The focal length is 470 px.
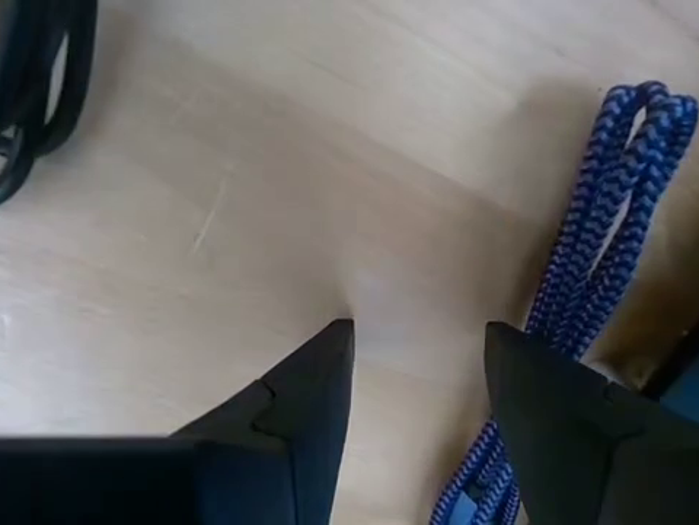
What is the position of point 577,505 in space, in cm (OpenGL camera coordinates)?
(3.3, -3.5, -6.6)

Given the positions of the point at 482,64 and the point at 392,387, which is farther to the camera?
the point at 392,387

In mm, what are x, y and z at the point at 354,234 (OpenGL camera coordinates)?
(1, 6, -97)

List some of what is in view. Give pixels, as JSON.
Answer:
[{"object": "blue braided cable", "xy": [599, 263]}]

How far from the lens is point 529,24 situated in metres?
0.083

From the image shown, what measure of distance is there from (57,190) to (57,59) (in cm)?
2.3

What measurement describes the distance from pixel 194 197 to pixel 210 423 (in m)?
0.045

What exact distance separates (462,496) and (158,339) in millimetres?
90

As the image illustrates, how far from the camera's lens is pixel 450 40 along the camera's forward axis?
83 mm

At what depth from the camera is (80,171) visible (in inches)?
3.43

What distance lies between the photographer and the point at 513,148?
93 mm

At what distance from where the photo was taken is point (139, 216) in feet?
0.300

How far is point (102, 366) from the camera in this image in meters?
0.104

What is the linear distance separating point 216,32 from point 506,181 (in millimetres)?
61

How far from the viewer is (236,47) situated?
0.081 metres

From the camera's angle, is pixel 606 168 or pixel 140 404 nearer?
pixel 606 168

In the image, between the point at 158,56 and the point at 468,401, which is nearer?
the point at 158,56

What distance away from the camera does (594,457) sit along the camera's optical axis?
6.1 cm
